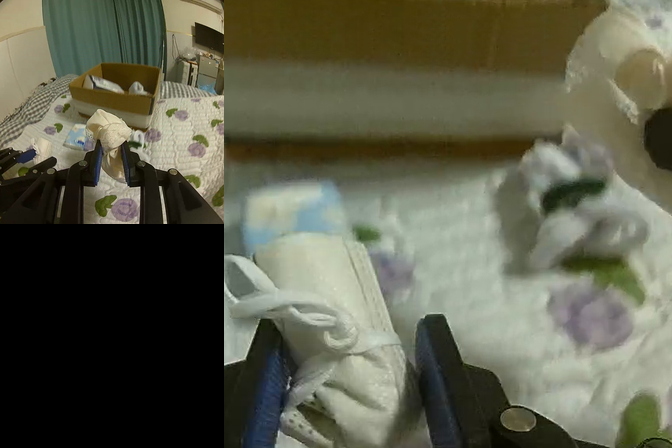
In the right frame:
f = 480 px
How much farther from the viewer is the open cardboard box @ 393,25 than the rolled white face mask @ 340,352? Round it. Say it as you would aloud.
Four inches
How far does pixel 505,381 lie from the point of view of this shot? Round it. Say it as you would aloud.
Eight inches
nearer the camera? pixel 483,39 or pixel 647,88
Pixel 647,88
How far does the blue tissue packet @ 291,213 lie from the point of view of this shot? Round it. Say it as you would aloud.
Nine inches
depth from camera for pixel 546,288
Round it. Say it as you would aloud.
Nine inches
